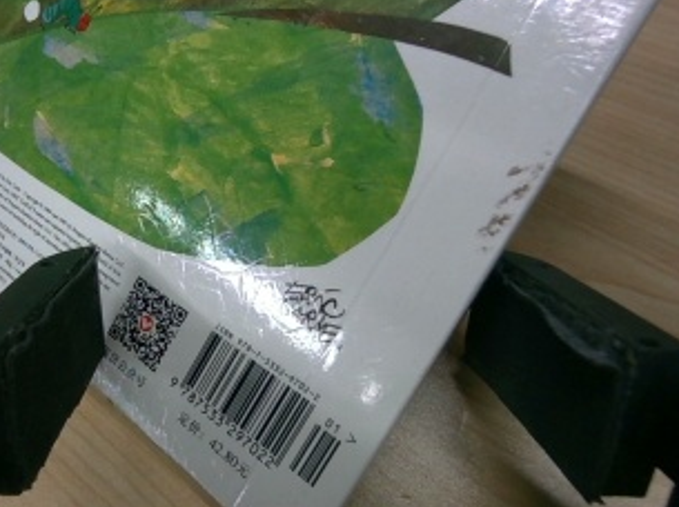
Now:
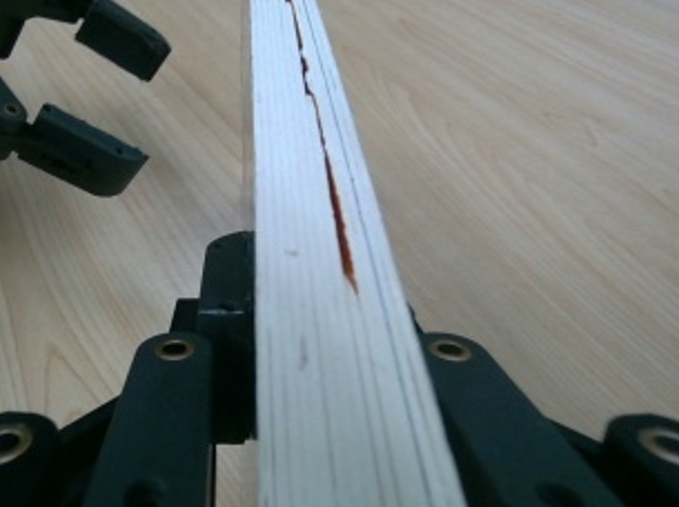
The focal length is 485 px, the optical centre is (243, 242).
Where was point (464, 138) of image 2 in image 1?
out of view
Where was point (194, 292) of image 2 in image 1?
out of view
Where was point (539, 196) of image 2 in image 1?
out of view
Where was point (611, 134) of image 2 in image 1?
out of view
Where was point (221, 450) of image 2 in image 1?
hidden
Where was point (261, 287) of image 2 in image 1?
moved
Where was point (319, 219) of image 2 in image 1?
out of view
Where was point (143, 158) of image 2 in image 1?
moved
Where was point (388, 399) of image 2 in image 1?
out of view
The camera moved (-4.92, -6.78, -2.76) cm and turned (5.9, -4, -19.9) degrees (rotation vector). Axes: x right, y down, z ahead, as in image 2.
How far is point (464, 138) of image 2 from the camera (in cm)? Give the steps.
In image 1: out of view, so can't triangulate
Depth by eye ≈ 26.1 cm
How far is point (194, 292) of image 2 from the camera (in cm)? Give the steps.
In image 1: out of view, so can't triangulate
Depth by eye ≈ 20.9 cm
